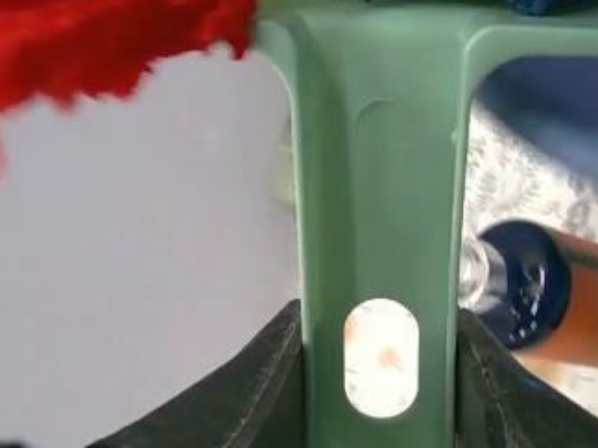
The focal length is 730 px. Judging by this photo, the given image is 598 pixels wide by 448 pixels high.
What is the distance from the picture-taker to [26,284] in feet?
1.767

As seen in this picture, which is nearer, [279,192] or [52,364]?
[52,364]

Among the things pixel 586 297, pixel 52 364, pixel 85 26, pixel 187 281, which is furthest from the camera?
pixel 187 281

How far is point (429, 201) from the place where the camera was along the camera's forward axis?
112mm

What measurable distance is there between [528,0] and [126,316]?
50.9 centimetres

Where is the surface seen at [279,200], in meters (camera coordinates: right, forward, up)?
(-0.015, 0.626, 0.020)

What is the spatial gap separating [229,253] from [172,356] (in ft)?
0.314

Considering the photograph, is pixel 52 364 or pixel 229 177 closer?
pixel 52 364

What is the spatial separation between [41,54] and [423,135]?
54mm

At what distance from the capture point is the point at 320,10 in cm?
11.3

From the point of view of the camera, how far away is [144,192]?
1.911 ft

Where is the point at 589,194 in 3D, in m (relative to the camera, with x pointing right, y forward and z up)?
(0.175, 0.418, 0.018)

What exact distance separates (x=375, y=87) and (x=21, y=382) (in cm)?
49.2

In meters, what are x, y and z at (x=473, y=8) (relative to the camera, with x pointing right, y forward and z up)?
(0.027, 0.111, 0.034)

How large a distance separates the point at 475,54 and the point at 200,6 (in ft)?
0.125

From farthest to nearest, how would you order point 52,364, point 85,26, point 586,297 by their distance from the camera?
1. point 52,364
2. point 586,297
3. point 85,26

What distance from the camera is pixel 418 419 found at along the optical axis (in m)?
0.121

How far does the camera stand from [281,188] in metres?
0.614

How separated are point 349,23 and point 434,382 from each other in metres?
0.060

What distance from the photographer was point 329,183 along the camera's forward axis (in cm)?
11.3

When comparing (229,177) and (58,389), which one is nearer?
(58,389)

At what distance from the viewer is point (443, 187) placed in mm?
111

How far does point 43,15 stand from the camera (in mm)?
88
